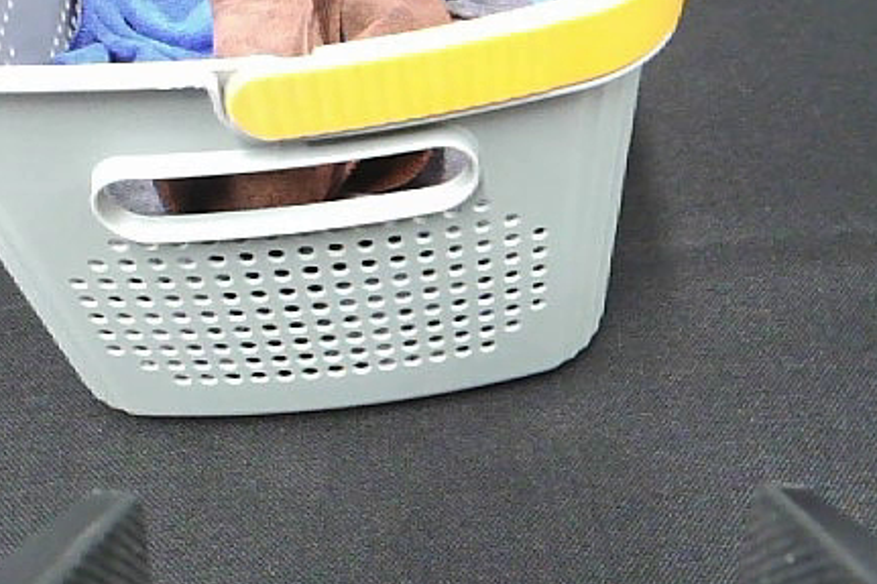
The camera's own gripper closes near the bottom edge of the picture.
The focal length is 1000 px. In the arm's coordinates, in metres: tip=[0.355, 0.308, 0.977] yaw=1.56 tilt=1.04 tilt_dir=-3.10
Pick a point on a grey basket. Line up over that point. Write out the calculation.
Grey basket: pixel (365, 243)
Spot straight below the gripper: below the image
Offset right in the image ≈ -0.035 m
Offset up in the image ≈ 0.179 m
Image right, in the arm's axes = (cos(yaw), sin(yaw)) = (cos(1.56), sin(1.56)) = (0.011, 1.000)
Image up, in the arm's axes = (-sin(yaw), cos(yaw)) = (-1.000, 0.011)
Move = offset right × image right + offset up × image up = -0.035 × (0.011, 1.000) + 0.179 × (-1.000, 0.011) = (-0.179, -0.033) m
Goal = tip + move = (0.355, 0.308) + (-0.179, -0.033) = (0.176, 0.275) m
Distance to move = √((-0.179)² + (-0.033)²) = 0.182 m
Already lined up (within 0.02 m)? 0.182 ≥ 0.02, so no
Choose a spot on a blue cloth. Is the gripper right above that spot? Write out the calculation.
Blue cloth: pixel (133, 13)
Spot straight below the gripper: below the image
Offset right in the image ≈ -0.159 m
Offset up in the image ≈ 0.358 m
Image right, in the arm's axes = (cos(yaw), sin(yaw)) = (cos(1.56), sin(1.56)) = (0.011, 1.000)
Image up, in the arm's axes = (-sin(yaw), cos(yaw)) = (-1.000, 0.011)
Move = offset right × image right + offset up × image up = -0.159 × (0.011, 1.000) + 0.358 × (-1.000, 0.011) = (-0.360, -0.155) m
Goal = tip + move = (0.355, 0.308) + (-0.360, -0.155) = (-0.005, 0.153) m
Distance to move = √((-0.360)² + (-0.155)²) = 0.392 m
Lined up (within 0.02 m)? 0.392 ≥ 0.02, so no
